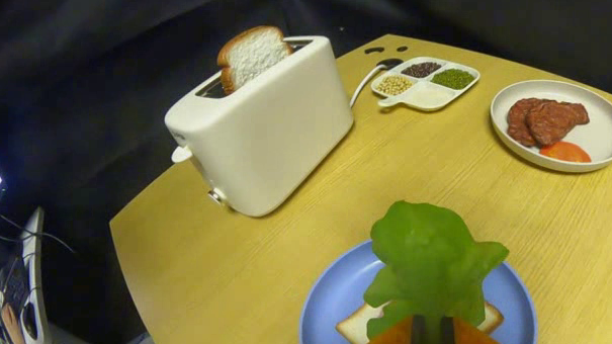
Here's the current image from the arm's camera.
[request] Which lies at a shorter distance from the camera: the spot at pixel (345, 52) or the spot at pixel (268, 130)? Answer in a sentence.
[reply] The nearer to the camera, of the spot at pixel (345, 52) and the spot at pixel (268, 130), is the spot at pixel (268, 130).
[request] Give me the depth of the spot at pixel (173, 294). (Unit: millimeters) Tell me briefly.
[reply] The spot at pixel (173, 294) sits 382 millimetres from the camera.
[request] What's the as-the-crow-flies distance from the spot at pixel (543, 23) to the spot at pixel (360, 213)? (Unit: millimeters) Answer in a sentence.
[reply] The straight-line distance between the spot at pixel (543, 23) and the spot at pixel (360, 213) is 507 millimetres.
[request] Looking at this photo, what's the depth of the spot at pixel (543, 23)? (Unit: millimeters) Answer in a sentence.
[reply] The spot at pixel (543, 23) is at a depth of 429 millimetres.
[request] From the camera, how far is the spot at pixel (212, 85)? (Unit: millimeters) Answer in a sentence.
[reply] The camera is separated from the spot at pixel (212, 85) by 379 millimetres.
